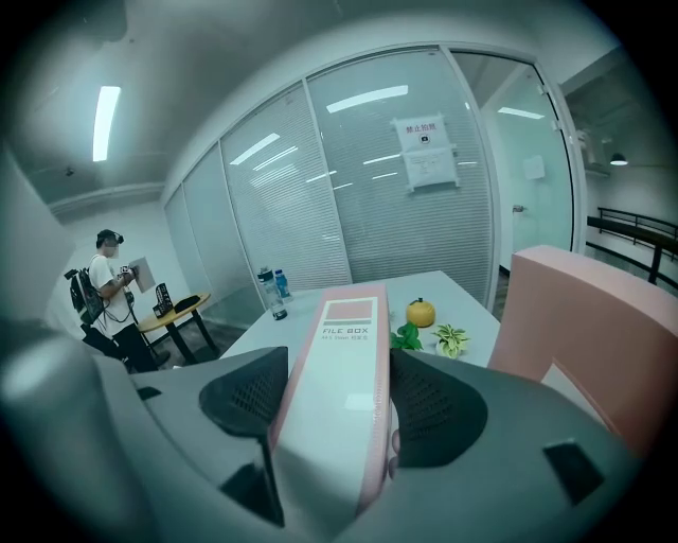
### Give the depth of point (422,385) relative to the camera. Give it in centimetres. A rough figure will do.
6 centimetres.

### which is nearer, point (203,215) or point (467,233)
I'd say point (467,233).

### In terms of distance from the camera, does point (463,221) exceed point (302,243)? Return a boolean.
False

### From where this photo was taken, how far away is point (479,333), in centimetres? A rough figure will do.
Point (479,333) sits about 36 centimetres away.

### distance from camera to point (231,202), in centimetres? A rough figure will do.
Looks like 141 centimetres.

